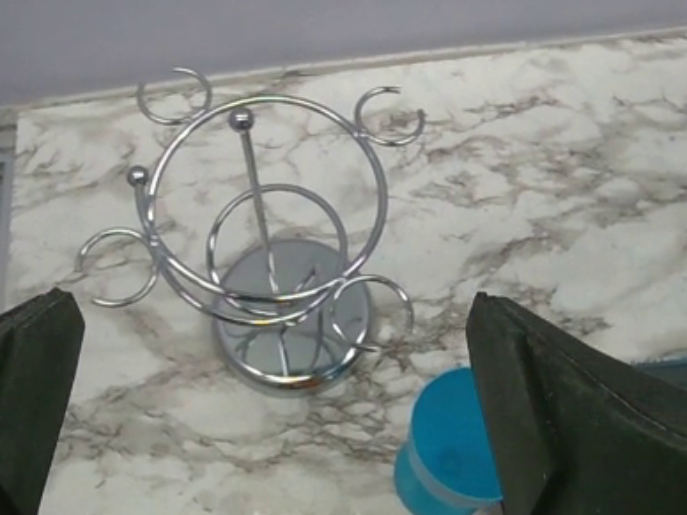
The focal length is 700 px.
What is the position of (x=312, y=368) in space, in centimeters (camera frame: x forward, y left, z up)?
(60.1, 2.7, -9.5)

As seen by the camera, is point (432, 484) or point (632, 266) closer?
point (432, 484)

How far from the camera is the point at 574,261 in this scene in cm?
67.1

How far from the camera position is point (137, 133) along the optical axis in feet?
2.36

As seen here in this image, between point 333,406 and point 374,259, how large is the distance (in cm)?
14.5

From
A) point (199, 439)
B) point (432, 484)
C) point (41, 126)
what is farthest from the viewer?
point (41, 126)

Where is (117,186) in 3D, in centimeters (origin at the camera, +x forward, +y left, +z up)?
(69.1, 23.0, 7.2)

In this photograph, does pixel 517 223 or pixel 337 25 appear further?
pixel 337 25

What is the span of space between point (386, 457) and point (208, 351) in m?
0.18

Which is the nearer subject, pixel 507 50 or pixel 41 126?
pixel 41 126

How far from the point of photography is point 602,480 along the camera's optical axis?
8.7 centimetres

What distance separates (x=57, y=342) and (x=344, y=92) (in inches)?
25.65

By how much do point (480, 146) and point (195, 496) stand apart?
17.18 inches

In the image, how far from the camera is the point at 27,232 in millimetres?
665

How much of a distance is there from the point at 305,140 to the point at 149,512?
0.38 m

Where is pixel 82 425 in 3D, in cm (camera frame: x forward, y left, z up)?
(58.8, 22.4, -14.4)

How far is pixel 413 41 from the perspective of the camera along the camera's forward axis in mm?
774

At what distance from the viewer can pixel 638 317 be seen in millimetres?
649

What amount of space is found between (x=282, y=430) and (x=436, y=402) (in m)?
0.19

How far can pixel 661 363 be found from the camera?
58.6 centimetres

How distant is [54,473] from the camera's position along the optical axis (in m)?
0.57

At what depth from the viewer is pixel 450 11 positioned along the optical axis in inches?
29.16

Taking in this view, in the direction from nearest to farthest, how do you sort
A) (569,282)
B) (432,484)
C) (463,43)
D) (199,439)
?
(432,484) → (199,439) → (569,282) → (463,43)
